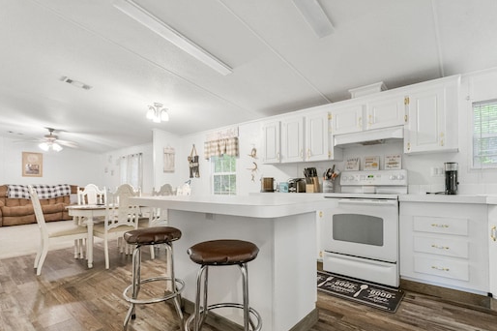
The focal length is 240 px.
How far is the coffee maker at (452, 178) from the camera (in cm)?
255.3
